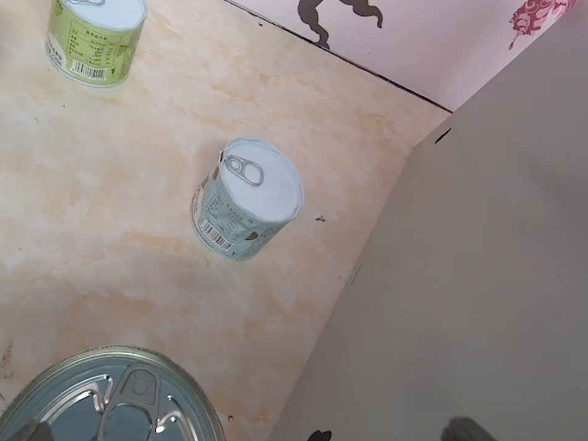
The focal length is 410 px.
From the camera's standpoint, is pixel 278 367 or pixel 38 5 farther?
pixel 38 5

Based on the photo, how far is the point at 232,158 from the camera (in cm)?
31.3

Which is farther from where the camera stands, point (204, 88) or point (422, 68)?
point (422, 68)

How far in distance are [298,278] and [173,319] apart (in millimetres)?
123

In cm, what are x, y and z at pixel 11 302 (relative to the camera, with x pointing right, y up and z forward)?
(-17.4, -4.7, 23.3)

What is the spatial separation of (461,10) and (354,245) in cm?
43.3

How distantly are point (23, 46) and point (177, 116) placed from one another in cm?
14.1

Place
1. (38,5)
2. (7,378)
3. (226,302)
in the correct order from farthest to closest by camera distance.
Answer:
(38,5), (226,302), (7,378)

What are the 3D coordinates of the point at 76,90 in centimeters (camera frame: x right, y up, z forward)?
(-18.9, 10.6, 33.4)

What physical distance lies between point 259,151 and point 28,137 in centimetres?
17.8

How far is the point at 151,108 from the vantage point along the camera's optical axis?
1.217 ft

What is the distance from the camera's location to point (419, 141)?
624mm

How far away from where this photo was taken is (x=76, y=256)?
269mm

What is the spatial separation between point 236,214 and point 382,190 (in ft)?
0.85

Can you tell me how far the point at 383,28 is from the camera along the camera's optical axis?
656mm

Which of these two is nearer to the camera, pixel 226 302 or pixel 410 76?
pixel 226 302

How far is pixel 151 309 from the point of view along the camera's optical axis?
11.12 inches

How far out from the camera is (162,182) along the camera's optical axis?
1.110ft

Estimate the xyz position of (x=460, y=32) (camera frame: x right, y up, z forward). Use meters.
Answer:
(0.258, 0.279, 0.685)

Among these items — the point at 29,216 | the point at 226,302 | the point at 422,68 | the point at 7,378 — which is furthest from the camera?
the point at 422,68

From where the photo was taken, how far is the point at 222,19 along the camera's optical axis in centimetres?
50.6

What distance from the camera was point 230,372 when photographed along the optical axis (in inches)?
11.56

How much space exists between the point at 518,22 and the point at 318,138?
42.8 cm
